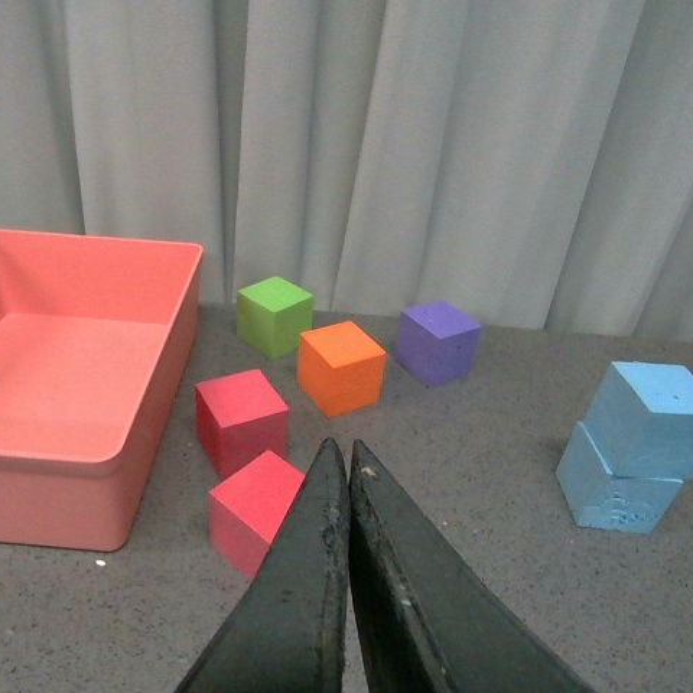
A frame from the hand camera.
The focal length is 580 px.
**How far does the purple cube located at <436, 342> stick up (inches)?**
2.5

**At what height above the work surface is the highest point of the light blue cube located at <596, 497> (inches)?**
2.1

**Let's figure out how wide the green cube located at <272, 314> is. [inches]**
3.3

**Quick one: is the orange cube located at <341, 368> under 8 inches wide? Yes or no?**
Yes

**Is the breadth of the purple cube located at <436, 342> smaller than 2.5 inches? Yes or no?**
No

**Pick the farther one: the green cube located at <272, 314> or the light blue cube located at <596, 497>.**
green cube

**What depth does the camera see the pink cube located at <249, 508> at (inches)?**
14.9

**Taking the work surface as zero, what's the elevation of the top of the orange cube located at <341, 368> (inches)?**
2.4

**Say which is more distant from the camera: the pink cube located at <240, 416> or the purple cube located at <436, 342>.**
purple cube

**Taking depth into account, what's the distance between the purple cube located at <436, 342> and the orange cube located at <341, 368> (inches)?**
4.5

